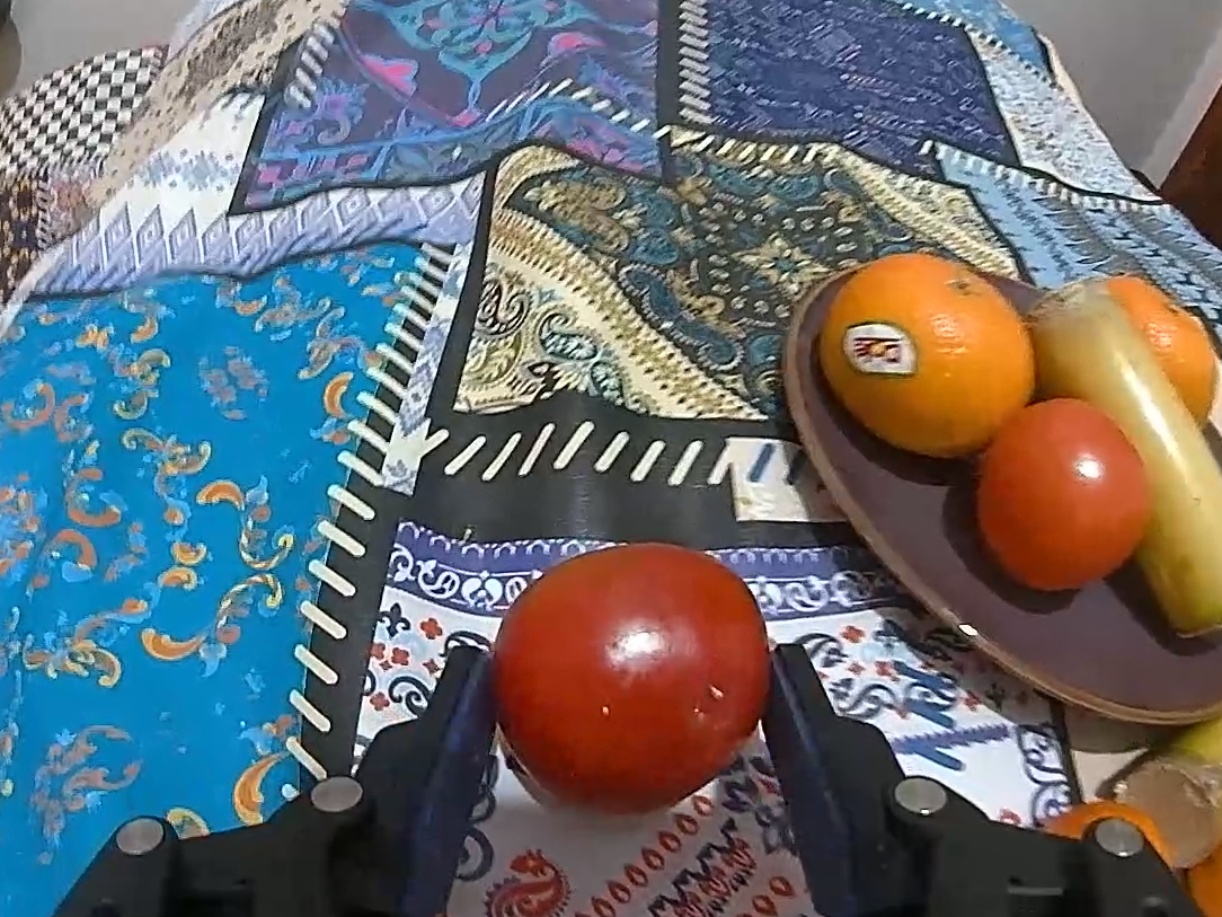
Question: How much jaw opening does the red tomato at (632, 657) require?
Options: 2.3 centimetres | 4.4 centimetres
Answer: 4.4 centimetres

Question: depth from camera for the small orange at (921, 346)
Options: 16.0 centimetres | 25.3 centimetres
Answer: 16.0 centimetres

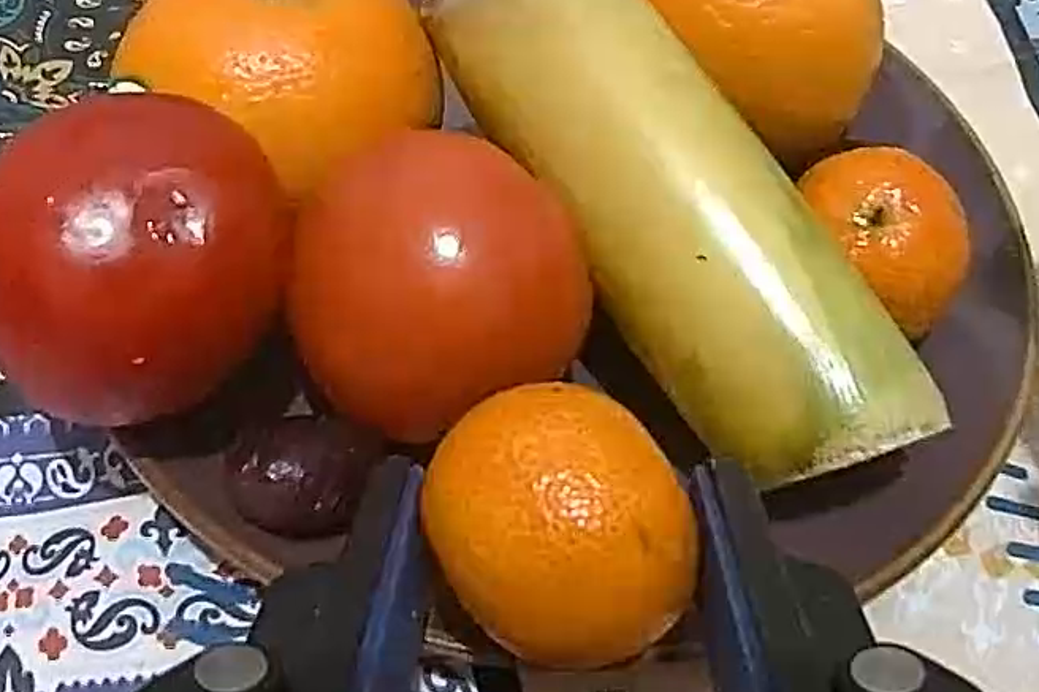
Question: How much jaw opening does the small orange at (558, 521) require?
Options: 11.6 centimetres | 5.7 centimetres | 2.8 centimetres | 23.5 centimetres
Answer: 2.8 centimetres

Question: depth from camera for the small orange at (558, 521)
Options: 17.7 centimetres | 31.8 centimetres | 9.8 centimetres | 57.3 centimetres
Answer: 9.8 centimetres

